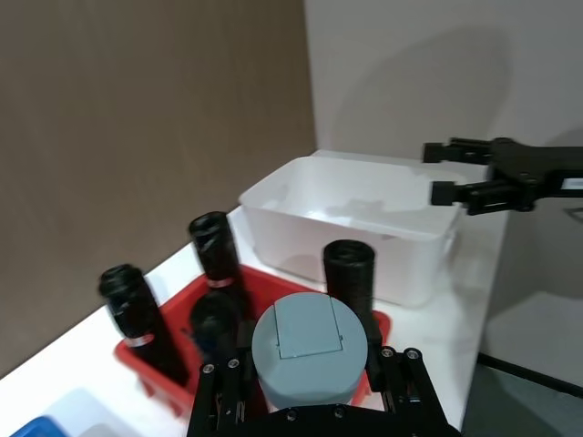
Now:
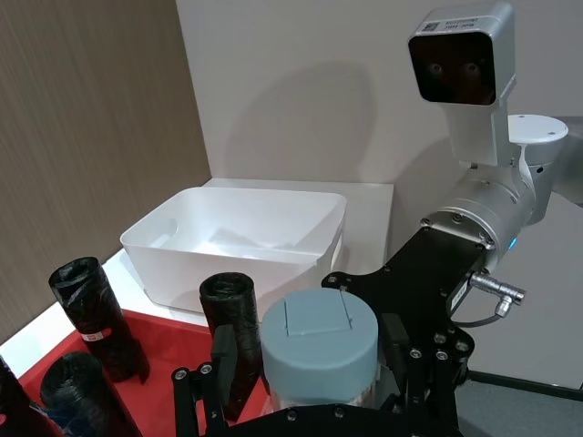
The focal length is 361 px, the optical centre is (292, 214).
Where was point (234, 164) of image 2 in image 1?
[342, 137]
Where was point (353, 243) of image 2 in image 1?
[466, 230]
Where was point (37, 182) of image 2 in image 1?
[173, 142]
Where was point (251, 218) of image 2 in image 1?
[360, 191]
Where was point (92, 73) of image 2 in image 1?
[223, 42]
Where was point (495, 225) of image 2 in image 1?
out of view
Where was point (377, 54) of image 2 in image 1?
[520, 18]
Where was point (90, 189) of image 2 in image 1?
[213, 152]
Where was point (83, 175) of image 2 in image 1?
[208, 138]
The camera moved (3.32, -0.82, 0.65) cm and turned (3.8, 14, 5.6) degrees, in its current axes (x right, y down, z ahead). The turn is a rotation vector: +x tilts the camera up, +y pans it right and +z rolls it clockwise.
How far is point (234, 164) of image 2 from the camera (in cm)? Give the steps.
In image 1: (342, 137)
Lens distortion: small
With the camera's turn undone = (342, 137) rotated by (-3.8, -14, -5.6) degrees = (247, 162)
Shift in x = 247 − 234 = 13 px
Pixels from centre = 247 − 292 = -45 px
Depth = (focal length × move right − pixels from centre × move ahead) / shift = (361 × 3.32 − (-45) × 0.65) / 13 = (1198.52 − (-29.25)) / 13 = 1227.77 / 13 = 94.4 cm
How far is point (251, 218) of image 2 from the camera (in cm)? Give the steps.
In image 1: (360, 191)
Lens distortion: small
With the camera's turn undone = (360, 191) rotated by (-3.8, -14, -5.6) degrees = (270, 213)
Shift in x = 270 − 251 = 19 px
Pixels from centre = 270 − 292 = -22 px
Depth = (focal length × move right − pixels from centre × move ahead) / shift = (361 × 3.32 − (-22) × 0.65) / 19 = (1198.52 − (-14.3)) / 19 = 1212.82 / 19 = 63.8 cm
